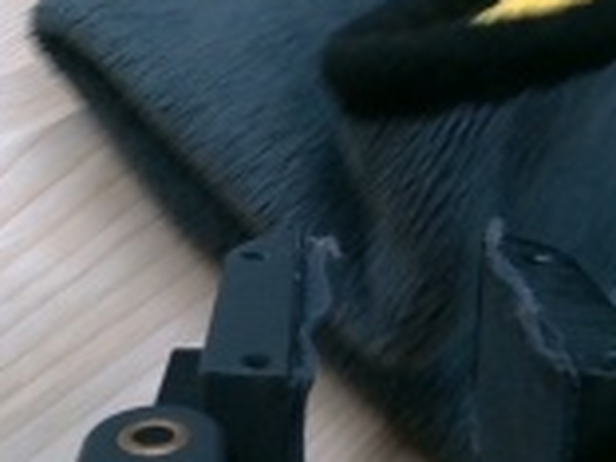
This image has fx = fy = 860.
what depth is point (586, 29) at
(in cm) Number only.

13.1

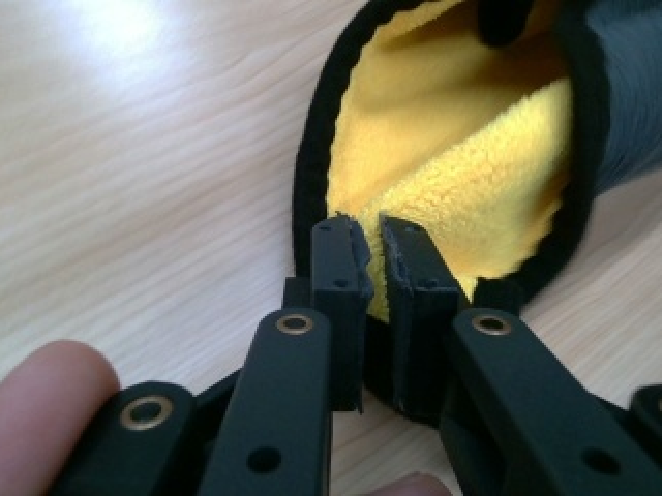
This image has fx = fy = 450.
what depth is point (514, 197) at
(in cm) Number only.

12.1

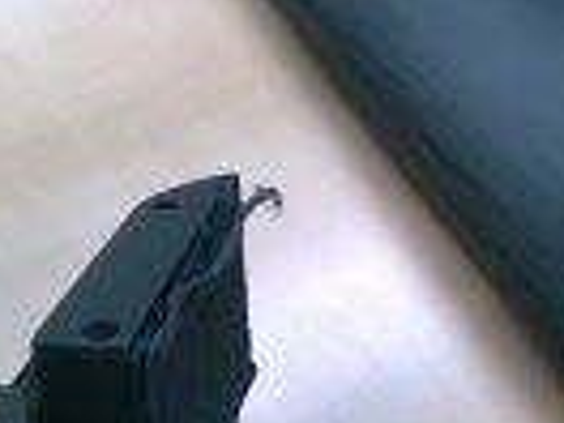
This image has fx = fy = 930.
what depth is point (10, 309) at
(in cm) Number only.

13.8

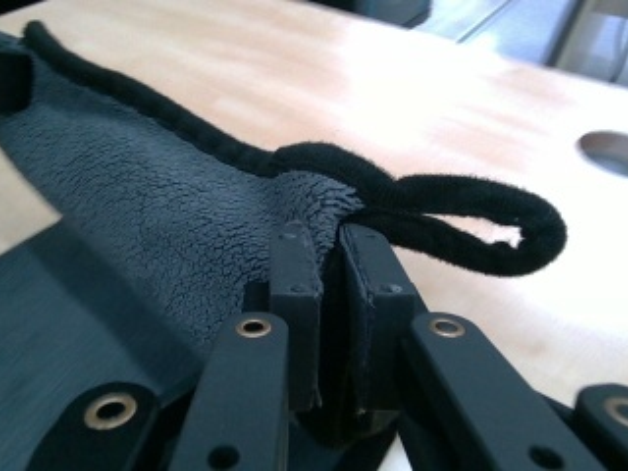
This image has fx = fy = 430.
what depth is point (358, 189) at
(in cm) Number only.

11.7

